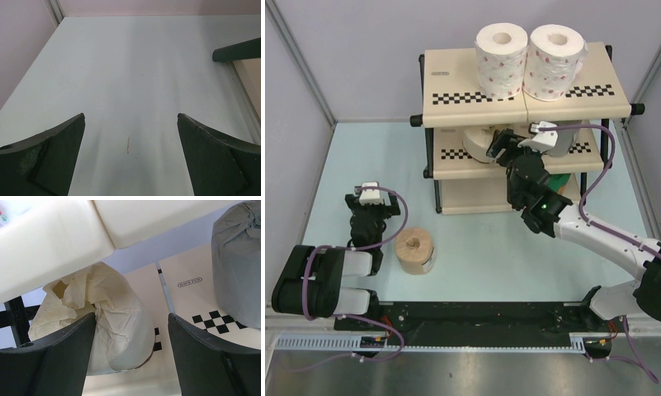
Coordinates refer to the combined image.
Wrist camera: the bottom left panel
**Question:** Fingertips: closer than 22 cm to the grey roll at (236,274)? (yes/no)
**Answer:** yes

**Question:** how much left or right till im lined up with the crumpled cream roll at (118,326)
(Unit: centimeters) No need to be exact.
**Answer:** left by 1

